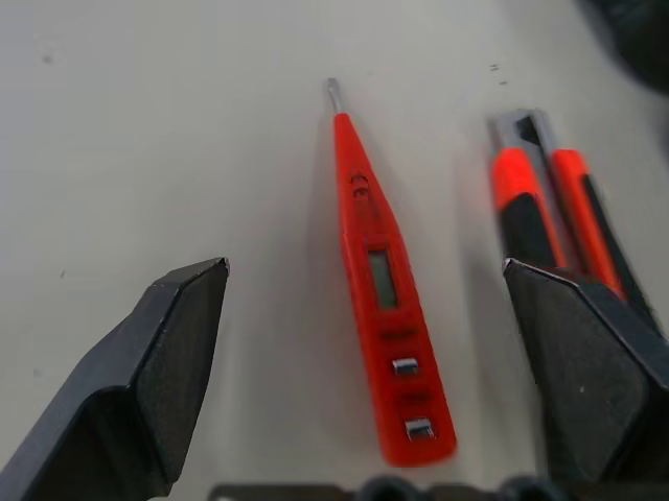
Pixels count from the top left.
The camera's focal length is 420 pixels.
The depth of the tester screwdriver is 4.0 inches.
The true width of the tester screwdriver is 0.6 inches.
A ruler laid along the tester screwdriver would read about 3.8 inches.
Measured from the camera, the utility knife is 4.5 inches away.
